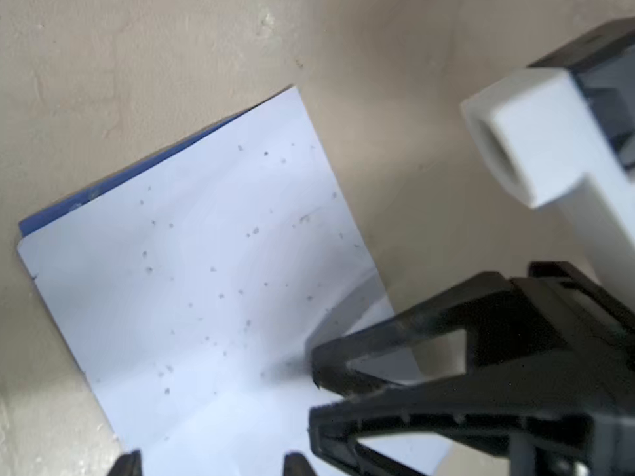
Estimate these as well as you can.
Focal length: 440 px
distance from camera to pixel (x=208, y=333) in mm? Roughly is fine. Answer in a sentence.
The depth of pixel (x=208, y=333) is 170mm.

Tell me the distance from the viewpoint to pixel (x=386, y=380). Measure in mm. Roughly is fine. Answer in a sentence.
The camera is separated from pixel (x=386, y=380) by 206mm.

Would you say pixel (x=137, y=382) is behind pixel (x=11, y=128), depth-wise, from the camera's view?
Yes.

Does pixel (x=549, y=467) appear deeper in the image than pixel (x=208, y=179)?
No.

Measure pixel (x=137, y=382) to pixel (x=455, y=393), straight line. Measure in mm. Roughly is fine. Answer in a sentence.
Going straight from pixel (x=137, y=382) to pixel (x=455, y=393) covers 103mm.

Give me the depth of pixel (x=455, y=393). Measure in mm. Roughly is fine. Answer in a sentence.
Pixel (x=455, y=393) lies at roughly 145mm from the camera.

